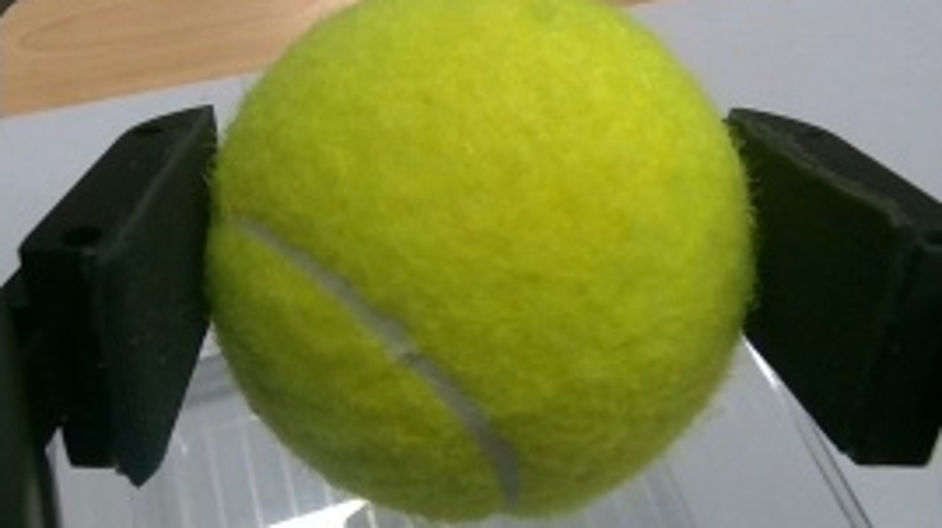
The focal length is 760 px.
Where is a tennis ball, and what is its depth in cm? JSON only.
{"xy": [478, 232], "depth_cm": 7.9}
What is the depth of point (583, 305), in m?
0.080
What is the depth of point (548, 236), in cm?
7.9
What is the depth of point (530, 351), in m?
0.080
